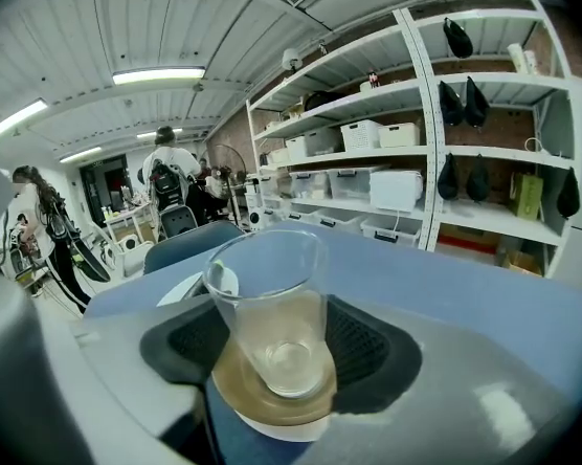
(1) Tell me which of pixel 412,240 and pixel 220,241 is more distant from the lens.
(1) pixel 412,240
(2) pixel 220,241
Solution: 1
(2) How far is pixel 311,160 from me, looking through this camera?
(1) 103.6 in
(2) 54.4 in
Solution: 2
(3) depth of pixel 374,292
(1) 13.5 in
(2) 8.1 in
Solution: 2
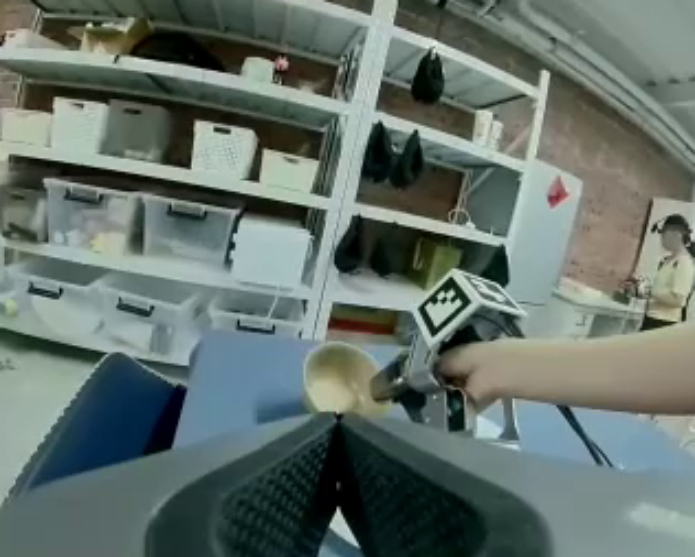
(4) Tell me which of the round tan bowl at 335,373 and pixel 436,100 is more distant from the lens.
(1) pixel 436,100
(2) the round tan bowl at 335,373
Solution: 1
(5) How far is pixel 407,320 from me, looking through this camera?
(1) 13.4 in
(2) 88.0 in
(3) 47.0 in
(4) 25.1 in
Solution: 2
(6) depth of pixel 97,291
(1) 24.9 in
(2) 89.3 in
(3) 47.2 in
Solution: 3
